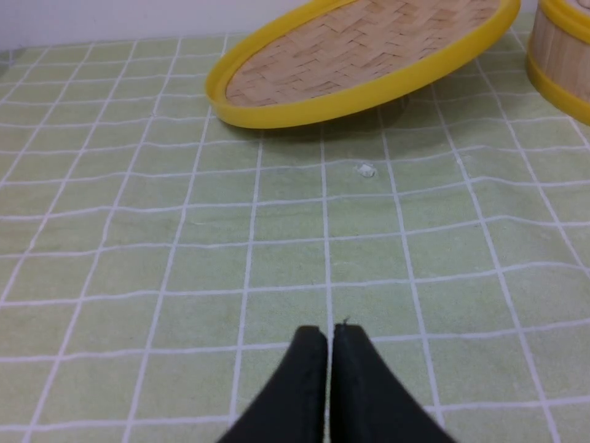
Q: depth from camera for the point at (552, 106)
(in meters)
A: 0.433
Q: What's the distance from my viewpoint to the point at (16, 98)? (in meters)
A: 0.524
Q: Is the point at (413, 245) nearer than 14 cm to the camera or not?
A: no
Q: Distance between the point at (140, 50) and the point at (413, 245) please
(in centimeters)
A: 39.1
